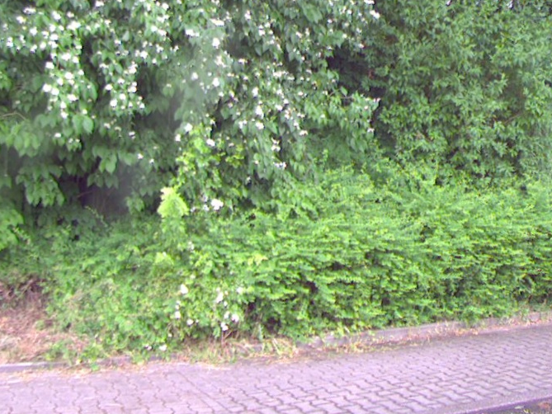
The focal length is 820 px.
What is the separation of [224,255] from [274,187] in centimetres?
104

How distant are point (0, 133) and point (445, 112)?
4.90 meters

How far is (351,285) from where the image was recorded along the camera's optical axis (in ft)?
24.6

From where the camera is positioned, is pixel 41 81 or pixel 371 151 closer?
pixel 41 81

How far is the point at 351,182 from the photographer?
798cm

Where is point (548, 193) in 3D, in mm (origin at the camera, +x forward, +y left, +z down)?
(8663, -2863, -142)

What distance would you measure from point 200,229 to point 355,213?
4.83ft

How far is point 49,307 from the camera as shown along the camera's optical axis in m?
6.63

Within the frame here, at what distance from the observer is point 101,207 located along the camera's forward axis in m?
8.41

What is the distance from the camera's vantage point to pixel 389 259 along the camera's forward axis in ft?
24.9

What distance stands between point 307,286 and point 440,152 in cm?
276

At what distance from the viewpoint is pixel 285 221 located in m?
7.44

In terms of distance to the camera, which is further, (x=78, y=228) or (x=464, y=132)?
(x=464, y=132)

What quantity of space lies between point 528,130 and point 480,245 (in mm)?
1854

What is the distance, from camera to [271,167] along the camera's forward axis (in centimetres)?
759

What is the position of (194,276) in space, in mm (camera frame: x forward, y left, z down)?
(6677, 669, 547)

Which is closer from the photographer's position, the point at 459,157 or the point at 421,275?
the point at 421,275

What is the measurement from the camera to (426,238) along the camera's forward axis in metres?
7.66

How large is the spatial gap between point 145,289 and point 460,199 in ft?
11.0

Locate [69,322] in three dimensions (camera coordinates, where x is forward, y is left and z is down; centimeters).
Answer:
(670, 169, 90)

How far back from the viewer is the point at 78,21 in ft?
21.8

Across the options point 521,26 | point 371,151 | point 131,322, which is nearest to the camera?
point 131,322

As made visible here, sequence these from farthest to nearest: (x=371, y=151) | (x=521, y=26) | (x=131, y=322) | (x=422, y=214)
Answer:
(x=521, y=26), (x=371, y=151), (x=422, y=214), (x=131, y=322)
